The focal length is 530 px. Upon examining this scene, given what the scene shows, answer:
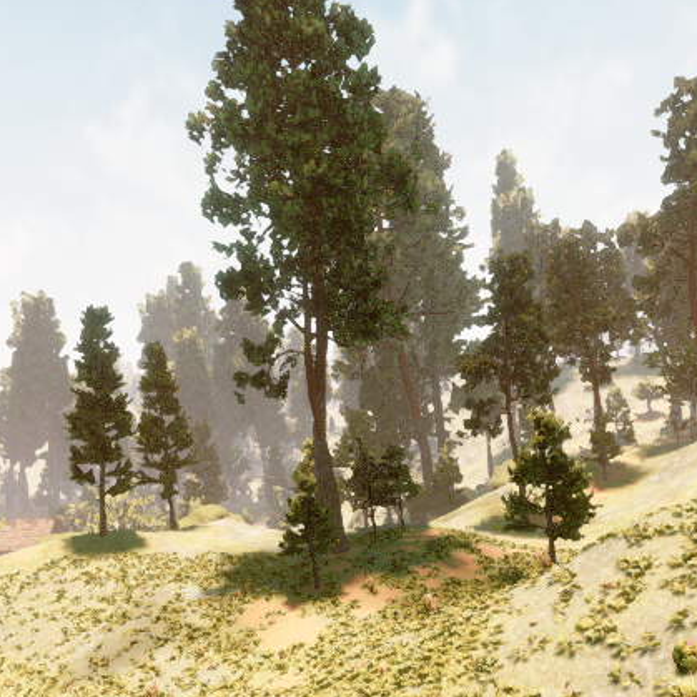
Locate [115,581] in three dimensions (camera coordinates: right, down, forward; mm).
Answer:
(-14151, 14174, 30490)

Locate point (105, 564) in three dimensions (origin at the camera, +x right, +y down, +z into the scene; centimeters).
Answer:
(-1561, 1394, 3239)

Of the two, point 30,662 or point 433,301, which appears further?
point 433,301

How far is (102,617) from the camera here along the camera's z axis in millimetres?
26865

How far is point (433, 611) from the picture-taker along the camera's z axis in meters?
20.7

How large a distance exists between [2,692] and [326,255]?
28.9 meters

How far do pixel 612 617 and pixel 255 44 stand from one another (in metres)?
39.0

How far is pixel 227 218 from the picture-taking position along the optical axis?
36265 mm

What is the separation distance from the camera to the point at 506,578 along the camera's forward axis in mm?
26939

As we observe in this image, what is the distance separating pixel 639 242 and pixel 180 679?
6318 centimetres

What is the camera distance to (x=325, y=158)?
33.4m

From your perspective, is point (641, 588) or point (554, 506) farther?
point (554, 506)

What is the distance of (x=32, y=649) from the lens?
25164mm

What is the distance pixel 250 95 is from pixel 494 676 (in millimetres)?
33164

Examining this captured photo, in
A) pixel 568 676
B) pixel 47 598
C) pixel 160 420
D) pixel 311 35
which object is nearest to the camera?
pixel 568 676

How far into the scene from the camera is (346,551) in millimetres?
32855

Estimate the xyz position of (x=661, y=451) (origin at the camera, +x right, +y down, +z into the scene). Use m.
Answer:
(32.75, 11.03, 55.27)

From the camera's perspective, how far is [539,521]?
46.2 meters

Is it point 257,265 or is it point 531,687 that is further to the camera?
point 257,265

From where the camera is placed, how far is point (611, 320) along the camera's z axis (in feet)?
171

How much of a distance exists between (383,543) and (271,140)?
27.1 m

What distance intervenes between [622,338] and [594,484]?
25.2 metres

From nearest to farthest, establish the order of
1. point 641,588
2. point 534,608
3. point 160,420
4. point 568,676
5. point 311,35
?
point 568,676 → point 641,588 → point 534,608 → point 311,35 → point 160,420
